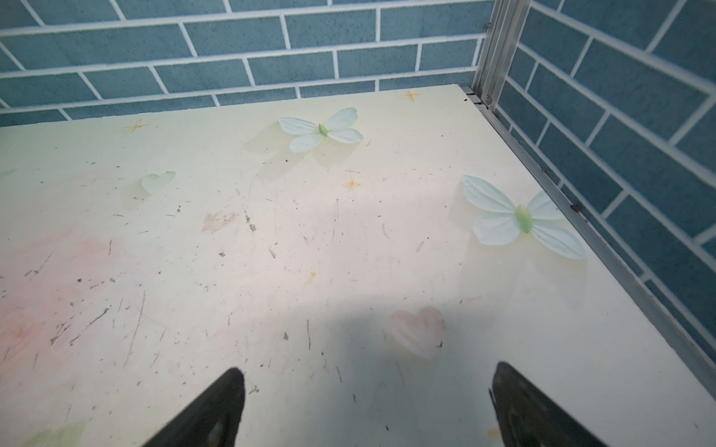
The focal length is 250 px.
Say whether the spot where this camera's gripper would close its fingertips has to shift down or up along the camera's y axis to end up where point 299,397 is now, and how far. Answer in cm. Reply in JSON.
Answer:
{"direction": "down", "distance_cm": 3.9}

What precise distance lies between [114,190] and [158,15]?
212 millimetres

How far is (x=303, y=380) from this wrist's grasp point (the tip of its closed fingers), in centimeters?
7.5

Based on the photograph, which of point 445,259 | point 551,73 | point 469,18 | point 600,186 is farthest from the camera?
point 469,18

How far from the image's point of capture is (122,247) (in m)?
0.216

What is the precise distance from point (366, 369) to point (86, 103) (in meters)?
0.522

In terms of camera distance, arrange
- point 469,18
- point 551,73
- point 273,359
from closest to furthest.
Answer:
point 273,359
point 551,73
point 469,18

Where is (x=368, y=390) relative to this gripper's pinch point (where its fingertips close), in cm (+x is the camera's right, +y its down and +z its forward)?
(0.4, 3.6, 5.4)

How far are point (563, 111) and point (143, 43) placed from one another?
1.738 ft

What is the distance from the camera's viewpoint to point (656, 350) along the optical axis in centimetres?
15.9

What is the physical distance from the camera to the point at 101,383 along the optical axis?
15.4 centimetres

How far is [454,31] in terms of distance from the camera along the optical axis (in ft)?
1.199

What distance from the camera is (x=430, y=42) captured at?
0.371m

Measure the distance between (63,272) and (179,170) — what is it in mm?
126

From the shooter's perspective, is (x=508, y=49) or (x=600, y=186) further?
(x=508, y=49)

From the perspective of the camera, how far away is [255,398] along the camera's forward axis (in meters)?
0.147

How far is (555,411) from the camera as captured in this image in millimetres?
70

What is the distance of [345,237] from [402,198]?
7.0 cm

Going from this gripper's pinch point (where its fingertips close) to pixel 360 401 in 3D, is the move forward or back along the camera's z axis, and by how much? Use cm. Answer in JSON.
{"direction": "forward", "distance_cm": 5.1}

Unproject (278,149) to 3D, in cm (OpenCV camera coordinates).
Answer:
(-10.1, -9.1, 29.8)

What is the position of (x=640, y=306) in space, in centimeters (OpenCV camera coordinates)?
(19.4, 4.8, 17.7)

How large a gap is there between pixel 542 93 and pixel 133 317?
1.557 feet

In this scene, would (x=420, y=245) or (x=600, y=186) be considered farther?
(x=600, y=186)

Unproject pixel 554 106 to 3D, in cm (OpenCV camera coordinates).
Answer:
(23.4, -14.5, 31.0)

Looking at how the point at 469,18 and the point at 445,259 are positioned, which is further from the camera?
the point at 469,18

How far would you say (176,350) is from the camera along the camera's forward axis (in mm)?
164

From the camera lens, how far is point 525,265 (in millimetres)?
198
